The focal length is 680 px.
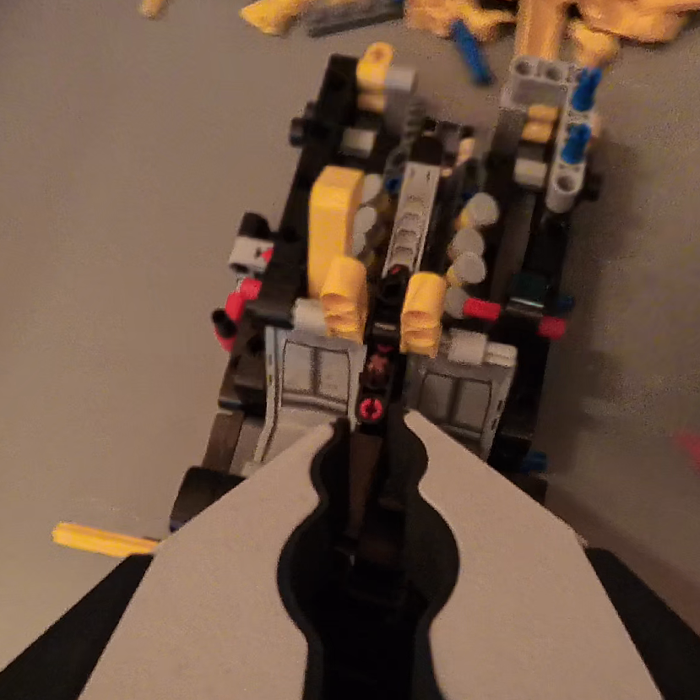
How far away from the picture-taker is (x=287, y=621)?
7.9cm

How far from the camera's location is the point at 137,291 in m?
0.22

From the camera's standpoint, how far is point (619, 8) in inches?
9.33

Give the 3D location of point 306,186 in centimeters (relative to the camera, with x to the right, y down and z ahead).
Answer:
(-1.0, -3.8, 18.7)

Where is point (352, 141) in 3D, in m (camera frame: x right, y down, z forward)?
(0.002, -0.052, 0.199)

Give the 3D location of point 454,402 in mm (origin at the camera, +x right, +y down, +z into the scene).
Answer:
(25, 14, 157)

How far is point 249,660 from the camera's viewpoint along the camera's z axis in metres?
0.07

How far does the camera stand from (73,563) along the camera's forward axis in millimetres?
182

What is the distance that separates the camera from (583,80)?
0.614 ft

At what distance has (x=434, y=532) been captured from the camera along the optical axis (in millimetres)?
98

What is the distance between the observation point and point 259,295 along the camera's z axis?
151mm

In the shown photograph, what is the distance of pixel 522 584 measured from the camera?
3.31 inches
